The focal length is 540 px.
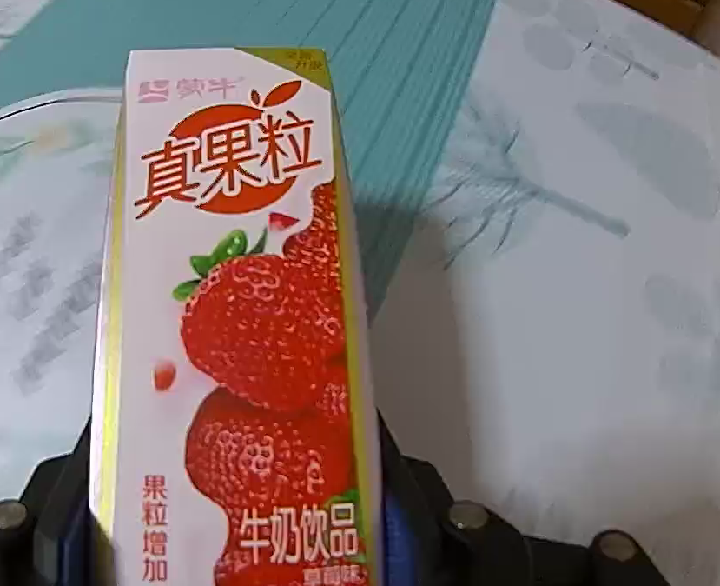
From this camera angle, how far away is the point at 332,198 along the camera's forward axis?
0.105 metres

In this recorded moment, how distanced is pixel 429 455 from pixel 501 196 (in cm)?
10.1

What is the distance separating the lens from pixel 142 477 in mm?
77

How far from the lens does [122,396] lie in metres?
0.082

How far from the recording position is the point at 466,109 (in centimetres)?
21.9

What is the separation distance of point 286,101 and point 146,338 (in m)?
0.061

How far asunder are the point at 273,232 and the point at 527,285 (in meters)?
0.117

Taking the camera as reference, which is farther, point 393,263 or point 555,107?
point 555,107

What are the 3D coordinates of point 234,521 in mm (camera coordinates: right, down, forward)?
(-19, 37, 78)

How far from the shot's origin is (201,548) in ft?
0.245

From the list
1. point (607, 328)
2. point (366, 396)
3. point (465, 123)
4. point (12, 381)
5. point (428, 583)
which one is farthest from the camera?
point (465, 123)

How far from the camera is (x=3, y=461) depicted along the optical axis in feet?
0.454

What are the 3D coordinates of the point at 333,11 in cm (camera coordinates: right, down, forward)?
(-0.7, -13.8, 23.9)

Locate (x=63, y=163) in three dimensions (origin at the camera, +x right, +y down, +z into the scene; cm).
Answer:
(-11.8, -5.3, 18.6)

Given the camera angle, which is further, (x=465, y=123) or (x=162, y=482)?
(x=465, y=123)

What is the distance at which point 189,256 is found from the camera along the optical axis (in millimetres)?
95

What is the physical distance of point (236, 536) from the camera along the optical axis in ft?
0.252

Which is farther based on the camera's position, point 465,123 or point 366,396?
point 465,123

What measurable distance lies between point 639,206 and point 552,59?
0.088 metres

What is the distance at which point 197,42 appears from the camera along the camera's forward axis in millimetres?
221

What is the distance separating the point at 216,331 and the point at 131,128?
0.051 m

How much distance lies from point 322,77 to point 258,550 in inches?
3.97

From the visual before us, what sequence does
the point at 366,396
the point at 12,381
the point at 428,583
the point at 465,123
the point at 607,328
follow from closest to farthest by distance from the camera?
the point at 428,583 < the point at 366,396 < the point at 12,381 < the point at 607,328 < the point at 465,123
